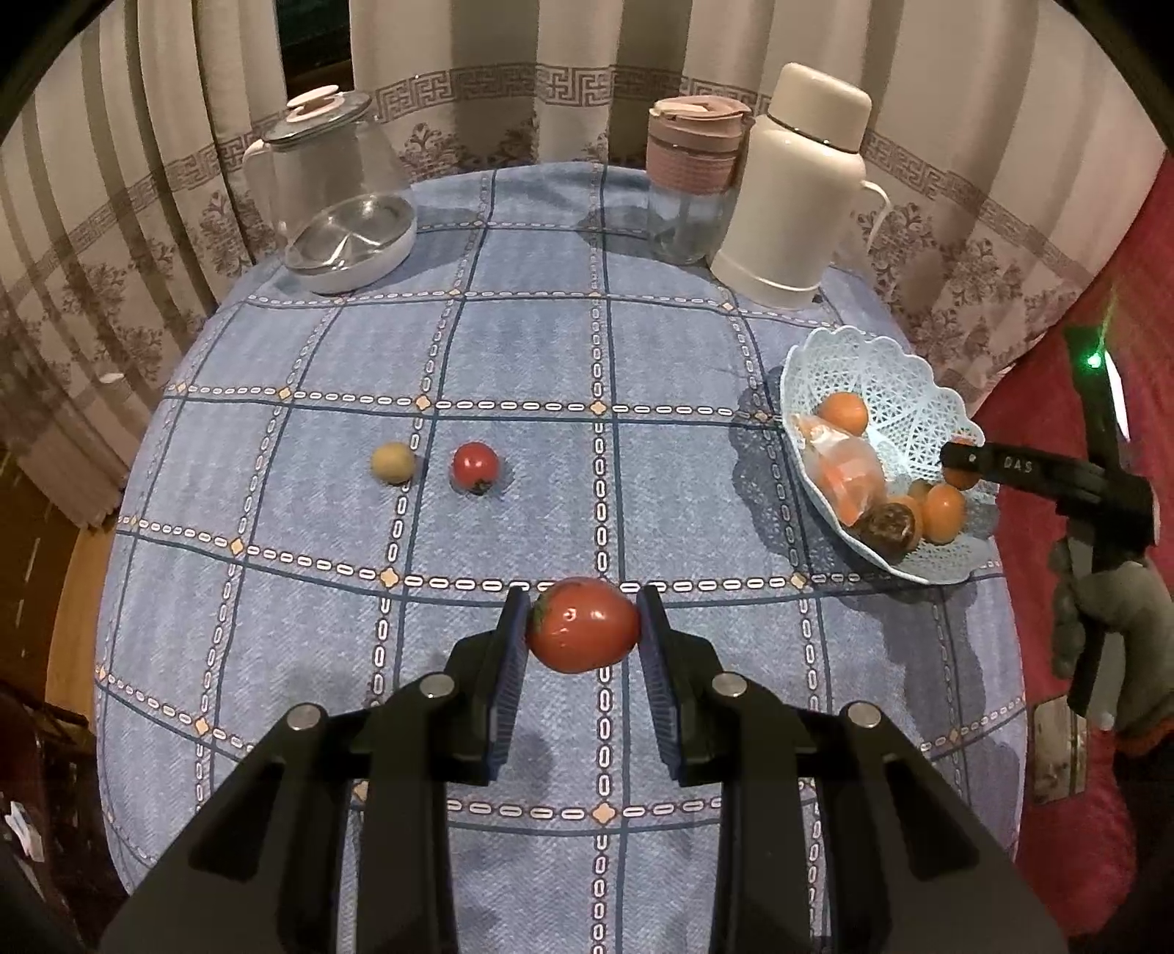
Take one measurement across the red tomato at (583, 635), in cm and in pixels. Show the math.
Actual size ≈ 2.5 cm
Endpoints: (583, 577), (583, 673)
Apparent size = 673 − 577 = 96 px
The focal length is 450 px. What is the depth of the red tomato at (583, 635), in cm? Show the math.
Distance = focal length × actual size / apparent size = 450 × 2.5 / 96 = 11.7 cm
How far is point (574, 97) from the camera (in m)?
0.352
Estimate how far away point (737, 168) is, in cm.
32.4
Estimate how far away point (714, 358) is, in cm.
34.9
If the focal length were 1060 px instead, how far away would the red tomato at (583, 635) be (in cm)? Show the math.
Distance = focal length × actual size / apparent size = 1060 × 2.5 / 96 = 27.6 cm
